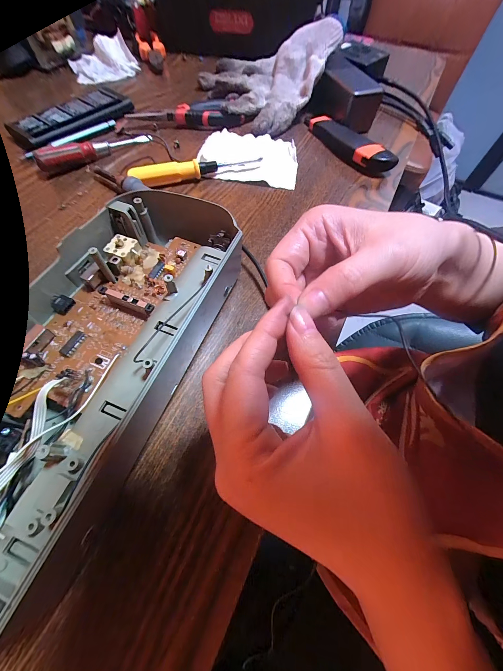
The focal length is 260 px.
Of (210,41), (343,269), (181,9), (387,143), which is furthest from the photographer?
(210,41)

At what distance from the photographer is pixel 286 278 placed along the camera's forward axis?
0.13 metres

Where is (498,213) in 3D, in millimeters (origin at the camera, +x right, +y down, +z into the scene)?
(1383, -686, 1483)

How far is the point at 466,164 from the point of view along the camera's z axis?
130.5 centimetres

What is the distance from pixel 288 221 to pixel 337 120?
8.40 inches

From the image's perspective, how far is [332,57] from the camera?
36.7 centimetres

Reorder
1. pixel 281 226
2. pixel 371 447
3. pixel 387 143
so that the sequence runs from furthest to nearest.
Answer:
pixel 387 143 > pixel 281 226 > pixel 371 447

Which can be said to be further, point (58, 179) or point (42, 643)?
point (58, 179)

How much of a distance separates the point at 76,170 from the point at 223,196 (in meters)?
0.18

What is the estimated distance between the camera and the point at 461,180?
1375 millimetres

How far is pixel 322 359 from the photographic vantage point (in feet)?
0.33

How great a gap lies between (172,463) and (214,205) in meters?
0.20

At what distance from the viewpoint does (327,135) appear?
37.0cm

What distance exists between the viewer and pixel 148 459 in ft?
0.58

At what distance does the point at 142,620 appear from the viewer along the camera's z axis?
0.461ft

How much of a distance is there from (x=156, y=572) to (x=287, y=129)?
501 millimetres

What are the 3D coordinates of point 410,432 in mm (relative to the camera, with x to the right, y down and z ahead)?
(169, 102, 280)

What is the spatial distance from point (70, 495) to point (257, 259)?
23.1 cm

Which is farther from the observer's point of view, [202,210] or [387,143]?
[387,143]

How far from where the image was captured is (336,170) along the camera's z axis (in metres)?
0.35

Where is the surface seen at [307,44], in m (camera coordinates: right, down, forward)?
(0.079, -0.412, 0.373)

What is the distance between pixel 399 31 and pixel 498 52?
55.9 centimetres

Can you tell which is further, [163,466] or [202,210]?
[202,210]
